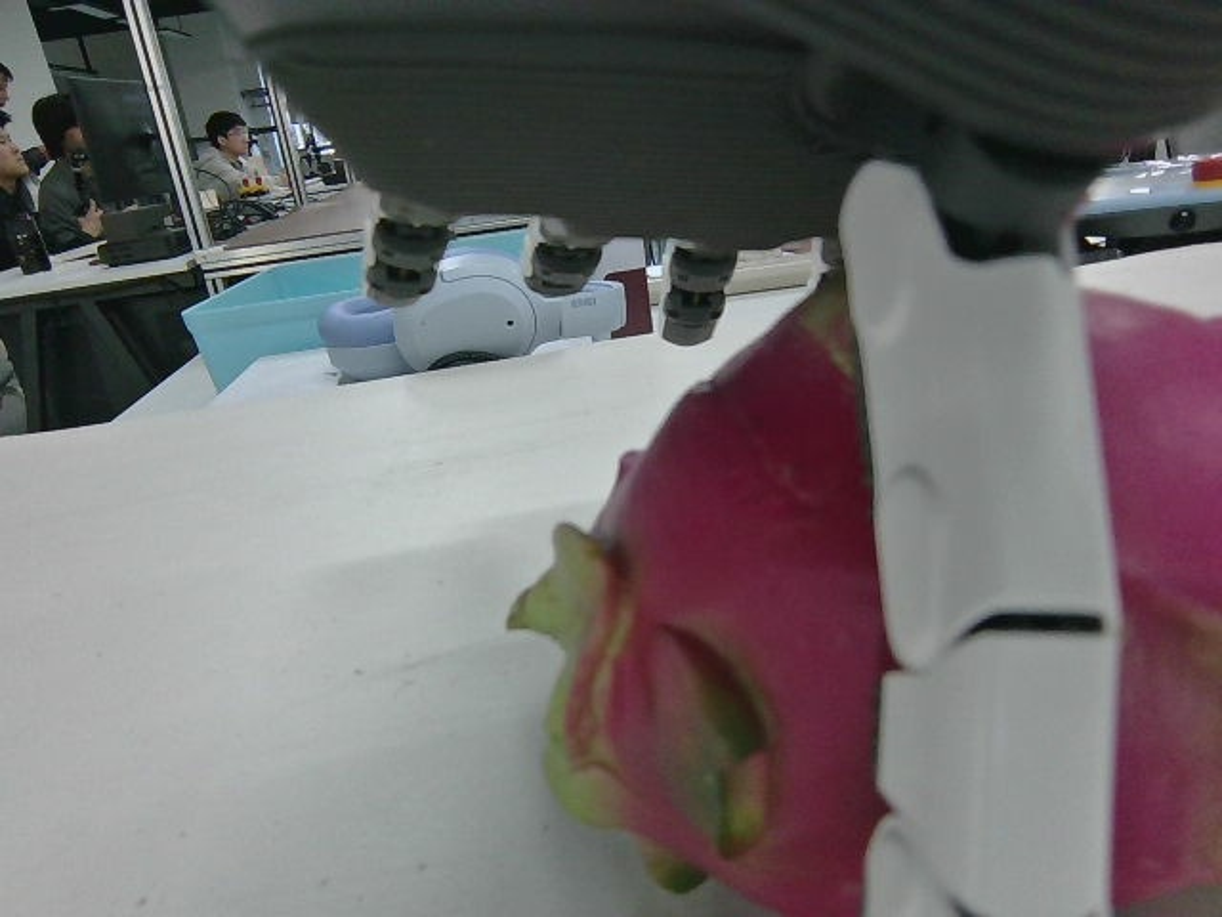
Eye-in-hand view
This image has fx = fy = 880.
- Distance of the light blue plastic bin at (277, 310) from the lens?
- Depth: 70.5 centimeters.
